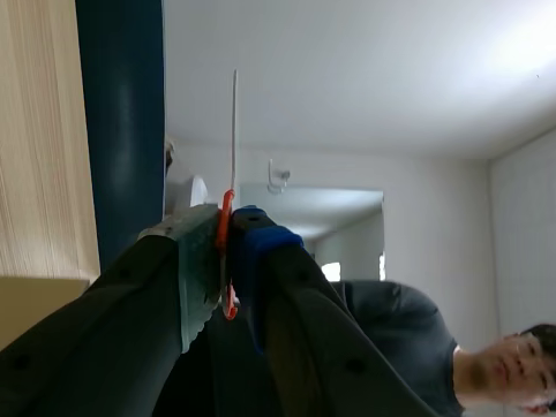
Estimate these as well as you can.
How much further away from here is the person at pixel column 523, row 370 than point column 79, row 289 in metres? Tell me briefly.
Answer: Depth difference is 0.75 meters.
Estimate, in the real 3D scene, the distance from point column 79, row 289 to the person at pixel column 523, row 370. Use metres. Tell me briefly.
Answer: About 1.02 meters.
Between point column 339, row 73 and point column 252, row 184, which is at greater depth? Tell me briefly.
Answer: Point column 252, row 184 is the more distant one.
How far off is point column 404, row 15 from whoever took this picture in metres? Tell me briefly.
Answer: Approximately 1.60 meters.
